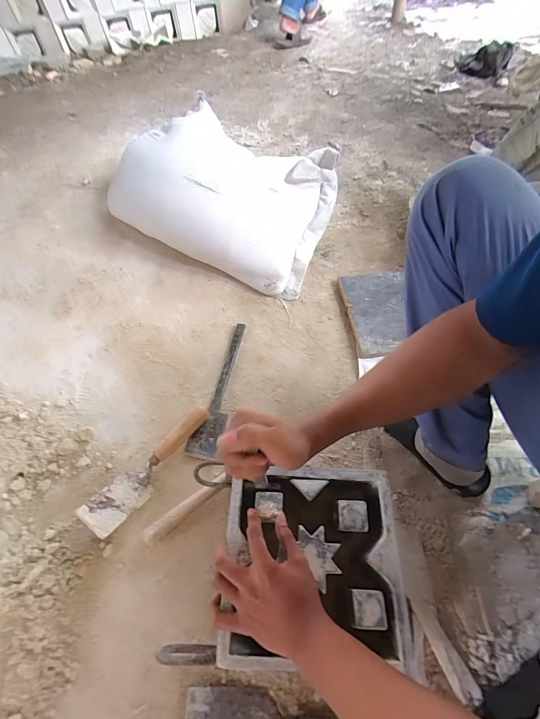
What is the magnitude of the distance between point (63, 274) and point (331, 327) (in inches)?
29.42

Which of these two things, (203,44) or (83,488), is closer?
(83,488)

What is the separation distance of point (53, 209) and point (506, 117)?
6.483 feet

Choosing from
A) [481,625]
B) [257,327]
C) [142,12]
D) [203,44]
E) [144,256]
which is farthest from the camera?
[203,44]

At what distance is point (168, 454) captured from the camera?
593 mm

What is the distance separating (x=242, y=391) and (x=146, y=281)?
1.395 feet

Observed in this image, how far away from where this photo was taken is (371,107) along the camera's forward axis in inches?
61.72

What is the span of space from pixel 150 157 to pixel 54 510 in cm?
84.7

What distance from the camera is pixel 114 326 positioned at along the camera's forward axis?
0.792 m

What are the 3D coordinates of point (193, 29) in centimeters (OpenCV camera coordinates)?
(-41.0, -175.8, 172.0)

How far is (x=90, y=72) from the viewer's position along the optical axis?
152.8 centimetres

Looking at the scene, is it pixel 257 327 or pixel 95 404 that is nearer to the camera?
pixel 95 404

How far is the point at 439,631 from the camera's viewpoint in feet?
1.589

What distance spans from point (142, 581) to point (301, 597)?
12.01 inches

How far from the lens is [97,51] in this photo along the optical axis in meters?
1.707

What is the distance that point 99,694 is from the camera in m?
0.457

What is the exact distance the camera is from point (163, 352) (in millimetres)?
752

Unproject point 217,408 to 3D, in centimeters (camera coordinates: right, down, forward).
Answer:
(-10.9, 10.1, 66.9)

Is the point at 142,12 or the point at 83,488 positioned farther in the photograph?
the point at 142,12

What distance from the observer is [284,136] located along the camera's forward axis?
4.311ft

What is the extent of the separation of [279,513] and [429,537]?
0.289 metres

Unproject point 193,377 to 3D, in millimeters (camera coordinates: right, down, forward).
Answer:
(-170, 40, 717)

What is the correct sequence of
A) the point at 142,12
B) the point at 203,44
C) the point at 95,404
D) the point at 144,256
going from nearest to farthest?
the point at 95,404, the point at 144,256, the point at 142,12, the point at 203,44
